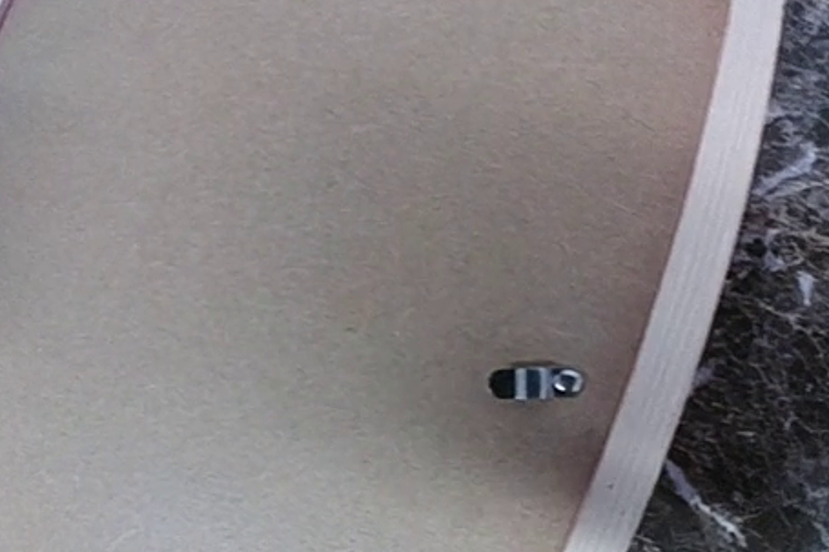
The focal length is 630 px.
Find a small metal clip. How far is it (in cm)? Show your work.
Location: (521, 383)
Edge pixels: (488, 386), (583, 377)
Size in pixels = √((583 − 488)² + (386 − 377)²) = 95 px
Real size ≈ 2.3 cm
Depth = focal length × real size ÷ size in pixels = 630 × 2.3 ÷ 95 = 15.3 cm
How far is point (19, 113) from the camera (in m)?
0.218
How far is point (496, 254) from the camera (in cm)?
15.7
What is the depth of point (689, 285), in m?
0.142
